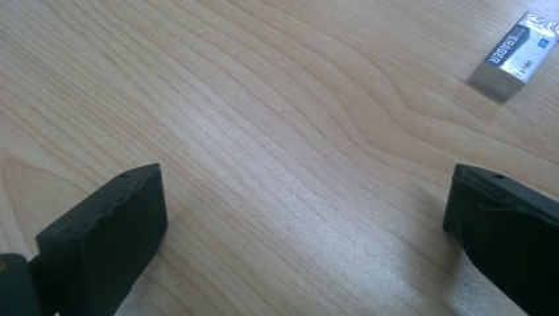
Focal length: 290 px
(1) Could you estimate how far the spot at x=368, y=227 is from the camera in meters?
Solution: Around 0.096 m.
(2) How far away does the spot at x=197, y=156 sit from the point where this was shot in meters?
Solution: Looks like 0.109 m.
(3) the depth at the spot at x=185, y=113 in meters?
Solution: It's roughly 0.117 m from the lens.
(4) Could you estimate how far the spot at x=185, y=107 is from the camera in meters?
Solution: About 0.119 m.
